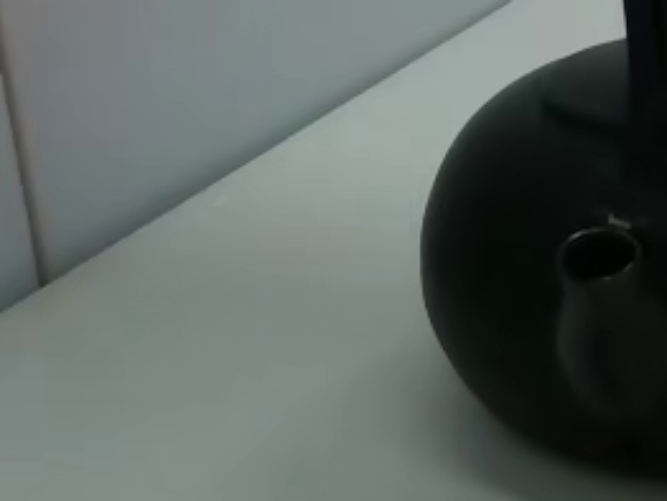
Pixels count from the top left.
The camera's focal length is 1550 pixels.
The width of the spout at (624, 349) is 0.025 m.
